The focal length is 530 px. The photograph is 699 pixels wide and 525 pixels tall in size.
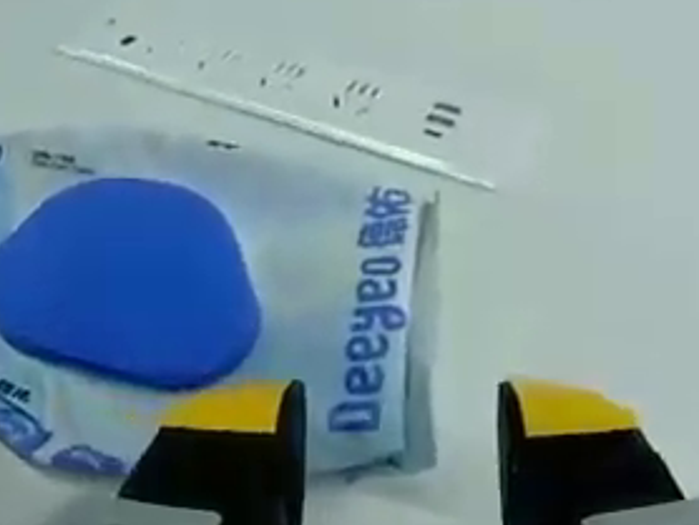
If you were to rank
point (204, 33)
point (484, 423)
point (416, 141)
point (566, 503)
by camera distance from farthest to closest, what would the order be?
point (204, 33) > point (416, 141) > point (484, 423) > point (566, 503)

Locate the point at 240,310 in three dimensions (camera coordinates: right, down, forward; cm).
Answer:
(-3.4, 1.6, 16.5)

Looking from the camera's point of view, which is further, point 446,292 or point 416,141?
point 416,141

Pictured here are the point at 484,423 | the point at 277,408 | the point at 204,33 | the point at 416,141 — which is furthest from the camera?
the point at 204,33

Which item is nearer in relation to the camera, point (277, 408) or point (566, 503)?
point (566, 503)

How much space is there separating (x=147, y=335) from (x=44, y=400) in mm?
44

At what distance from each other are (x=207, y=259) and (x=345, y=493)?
8.6cm

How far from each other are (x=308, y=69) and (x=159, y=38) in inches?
4.14

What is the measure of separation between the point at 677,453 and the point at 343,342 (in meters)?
0.116

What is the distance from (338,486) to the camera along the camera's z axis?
5.84 inches

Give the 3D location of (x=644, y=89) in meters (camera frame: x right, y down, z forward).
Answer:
(0.168, -0.092, 0.258)

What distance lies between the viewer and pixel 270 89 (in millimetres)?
259

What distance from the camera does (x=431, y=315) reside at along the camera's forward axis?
0.599 feet

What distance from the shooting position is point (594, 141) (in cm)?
23.3

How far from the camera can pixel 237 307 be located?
16.6 centimetres

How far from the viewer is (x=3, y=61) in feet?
0.955

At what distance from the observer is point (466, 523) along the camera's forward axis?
0.140m

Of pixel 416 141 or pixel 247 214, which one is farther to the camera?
pixel 416 141

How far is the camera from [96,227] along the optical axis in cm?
18.3

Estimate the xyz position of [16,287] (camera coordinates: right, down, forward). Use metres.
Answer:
(-0.123, 0.016, 0.172)

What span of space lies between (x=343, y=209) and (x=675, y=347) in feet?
0.433

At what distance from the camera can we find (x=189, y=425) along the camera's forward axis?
93 millimetres

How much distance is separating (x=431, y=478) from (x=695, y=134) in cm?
22.2
